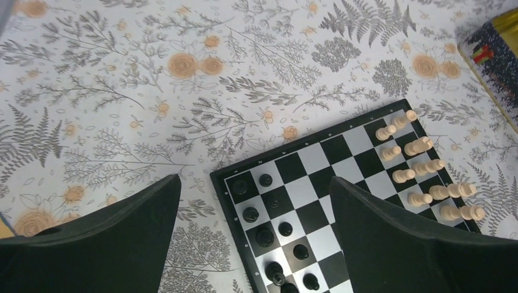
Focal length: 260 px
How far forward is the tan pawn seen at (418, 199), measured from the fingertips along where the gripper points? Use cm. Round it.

7 centimeters

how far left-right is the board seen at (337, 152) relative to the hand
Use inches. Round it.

right 4 inches

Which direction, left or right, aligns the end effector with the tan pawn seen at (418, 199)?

right

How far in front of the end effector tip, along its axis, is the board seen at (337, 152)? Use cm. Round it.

13 centimeters

